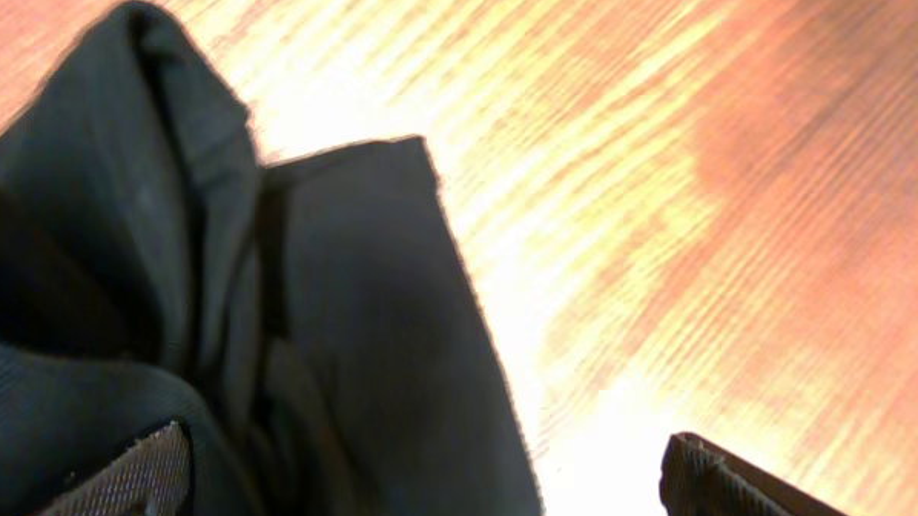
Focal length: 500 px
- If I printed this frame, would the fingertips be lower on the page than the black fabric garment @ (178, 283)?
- yes
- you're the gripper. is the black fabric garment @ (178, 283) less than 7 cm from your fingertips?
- no
